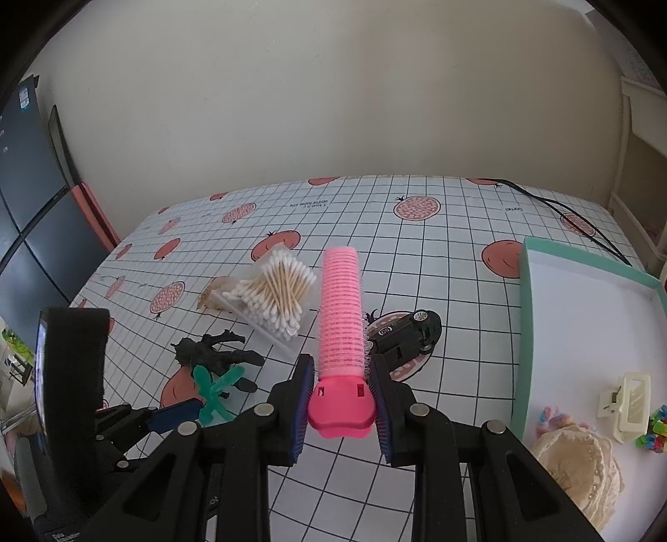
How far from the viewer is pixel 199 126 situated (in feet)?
1.667

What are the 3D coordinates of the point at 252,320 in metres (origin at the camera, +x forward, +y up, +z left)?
(0.212, -0.023, 0.074)

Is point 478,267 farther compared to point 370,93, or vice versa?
point 370,93

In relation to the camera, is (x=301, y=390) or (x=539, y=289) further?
(x=539, y=289)

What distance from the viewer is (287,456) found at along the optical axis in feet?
0.212

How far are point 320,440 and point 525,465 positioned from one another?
143mm

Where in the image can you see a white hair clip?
[625, 405]

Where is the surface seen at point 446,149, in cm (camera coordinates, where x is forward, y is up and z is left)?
(41.0, 28.1, -21.1)

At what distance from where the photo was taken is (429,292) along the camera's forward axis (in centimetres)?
22.7

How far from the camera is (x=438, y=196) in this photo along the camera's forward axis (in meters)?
0.338

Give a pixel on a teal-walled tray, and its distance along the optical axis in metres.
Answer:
(525,334), 0.158 metres

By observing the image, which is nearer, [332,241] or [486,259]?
[486,259]

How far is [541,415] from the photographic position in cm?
11.5

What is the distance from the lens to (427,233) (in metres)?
0.286

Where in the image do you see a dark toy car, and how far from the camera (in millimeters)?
(404,334), 172 millimeters

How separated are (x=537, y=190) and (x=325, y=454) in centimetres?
47.4

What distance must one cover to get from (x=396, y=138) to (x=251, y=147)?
1.147 feet

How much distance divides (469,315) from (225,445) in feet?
0.667

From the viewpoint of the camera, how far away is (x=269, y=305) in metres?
0.215

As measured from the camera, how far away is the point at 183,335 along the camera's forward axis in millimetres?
260

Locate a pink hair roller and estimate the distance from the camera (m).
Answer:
(340, 309), 0.128 m
